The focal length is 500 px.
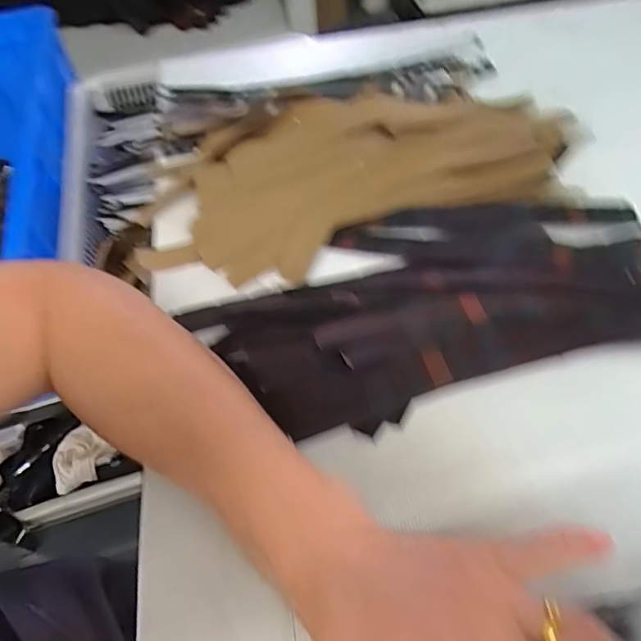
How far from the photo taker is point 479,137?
37.6 cm

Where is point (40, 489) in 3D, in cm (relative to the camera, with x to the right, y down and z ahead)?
(-47.3, 28.6, 83.7)

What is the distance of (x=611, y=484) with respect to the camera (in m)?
0.250

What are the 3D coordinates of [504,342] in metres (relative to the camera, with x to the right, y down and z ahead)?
(0.104, 0.012, 0.281)

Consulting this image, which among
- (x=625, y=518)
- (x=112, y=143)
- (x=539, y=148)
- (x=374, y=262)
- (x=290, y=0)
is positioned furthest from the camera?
(x=290, y=0)

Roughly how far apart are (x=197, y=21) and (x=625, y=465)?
2.054 m

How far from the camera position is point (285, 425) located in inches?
10.55

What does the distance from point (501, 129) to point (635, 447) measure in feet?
0.816

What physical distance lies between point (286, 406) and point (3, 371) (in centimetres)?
13.7

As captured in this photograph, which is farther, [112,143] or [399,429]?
[112,143]

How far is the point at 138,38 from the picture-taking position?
182.9 cm

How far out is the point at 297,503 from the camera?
221mm

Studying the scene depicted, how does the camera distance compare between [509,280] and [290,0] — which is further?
[290,0]

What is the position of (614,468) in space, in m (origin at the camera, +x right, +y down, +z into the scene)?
(0.150, 0.076, 0.253)

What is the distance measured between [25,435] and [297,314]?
2.742ft

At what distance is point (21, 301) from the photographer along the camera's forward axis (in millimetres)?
244

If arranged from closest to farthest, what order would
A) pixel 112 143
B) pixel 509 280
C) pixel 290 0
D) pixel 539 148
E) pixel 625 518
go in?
pixel 625 518, pixel 509 280, pixel 539 148, pixel 112 143, pixel 290 0

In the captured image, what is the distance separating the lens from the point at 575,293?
0.950 feet

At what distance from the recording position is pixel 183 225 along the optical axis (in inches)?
14.18

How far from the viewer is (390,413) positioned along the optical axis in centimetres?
26.9

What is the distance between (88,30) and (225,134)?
1.844m

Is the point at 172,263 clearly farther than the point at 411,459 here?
Yes

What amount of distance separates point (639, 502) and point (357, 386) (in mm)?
150
